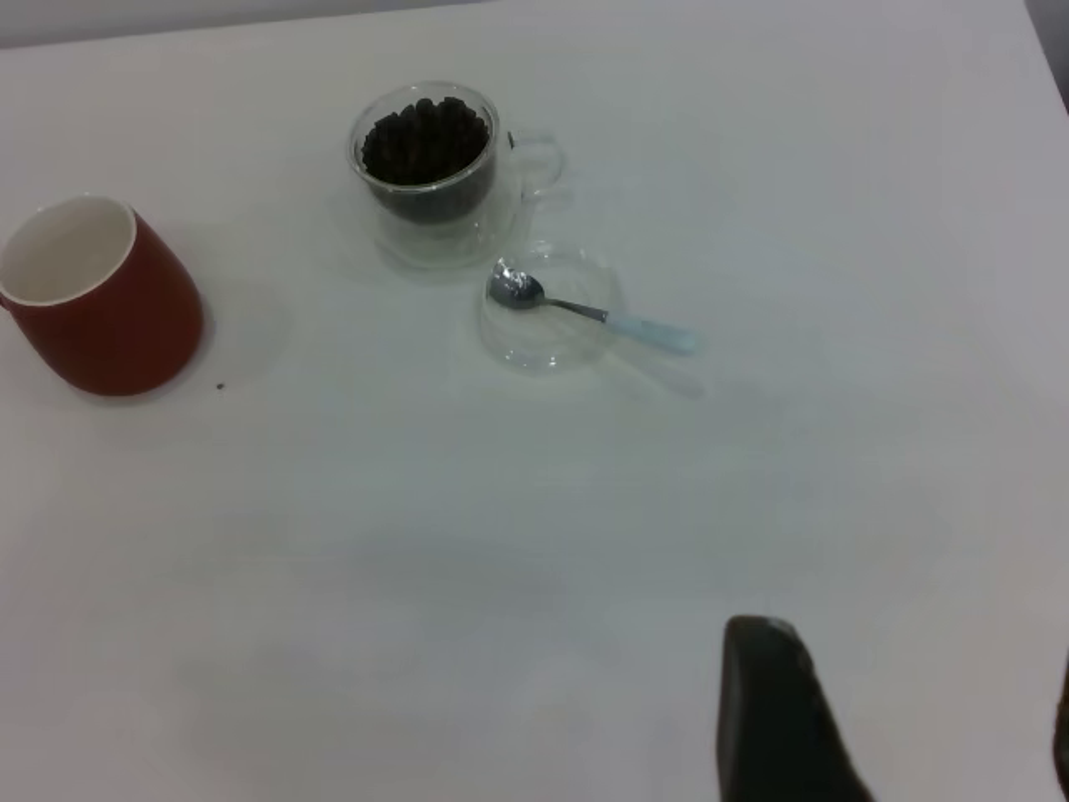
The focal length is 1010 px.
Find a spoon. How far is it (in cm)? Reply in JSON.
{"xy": [518, 291], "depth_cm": 59.1}
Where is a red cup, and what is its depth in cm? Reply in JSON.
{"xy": [94, 288], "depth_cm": 52.4}
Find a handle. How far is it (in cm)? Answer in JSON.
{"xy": [670, 338], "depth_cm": 55.9}
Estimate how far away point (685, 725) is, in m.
0.46
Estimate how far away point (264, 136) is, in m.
0.69
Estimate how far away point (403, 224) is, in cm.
63.1
